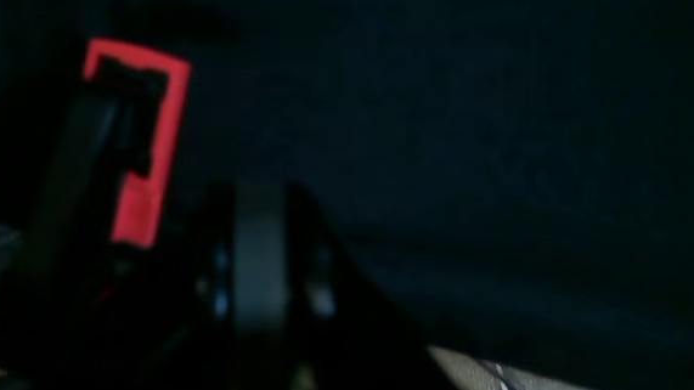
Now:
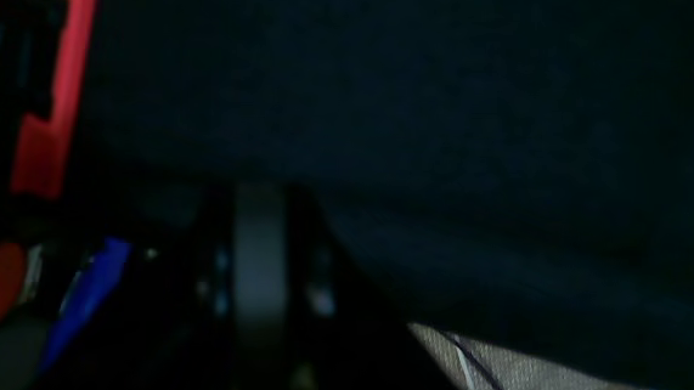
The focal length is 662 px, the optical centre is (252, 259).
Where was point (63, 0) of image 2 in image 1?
[163, 75]
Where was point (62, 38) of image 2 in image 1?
[161, 107]
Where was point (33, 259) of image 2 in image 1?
hidden
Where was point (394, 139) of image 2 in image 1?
[455, 193]
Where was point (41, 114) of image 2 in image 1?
[141, 173]
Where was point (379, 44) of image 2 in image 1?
[442, 111]
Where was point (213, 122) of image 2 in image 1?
[291, 178]
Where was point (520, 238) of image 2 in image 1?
[572, 282]
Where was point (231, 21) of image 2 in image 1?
[309, 91]
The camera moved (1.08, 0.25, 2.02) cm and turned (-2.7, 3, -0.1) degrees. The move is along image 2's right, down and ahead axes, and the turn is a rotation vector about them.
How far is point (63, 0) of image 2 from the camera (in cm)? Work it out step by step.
Same point in image 1: (163, 75)
Lens distortion: small
Without the rotation = (163, 75) rotated by (2.7, -3, 0.1) degrees = (126, 39)
Shift in x = 126 - 63 = 63 px
Pixels from centre = 126 - 252 = -126 px
Depth = (focal length * move right - pixels from centre * move ahead) / shift = (662 * 1.08 - (-126) * 2.02) / 63 = (714.96 - (-254.52)) / 63 = 969.48 / 63 = 15.4 cm
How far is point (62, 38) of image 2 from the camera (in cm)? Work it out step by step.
Same point in image 1: (161, 107)
Lens distortion: small
Without the rotation = (161, 107) rotated by (2.7, -3, 0.1) degrees = (124, 72)
Shift in x = 124 - 62 = 62 px
Pixels from centre = 124 - 252 = -128 px
Depth = (focal length * move right - pixels from centre * move ahead) / shift = (662 * 1.08 - (-128) * 2.02) / 62 = (714.96 - (-258.56)) / 62 = 973.52 / 62 = 15.7 cm
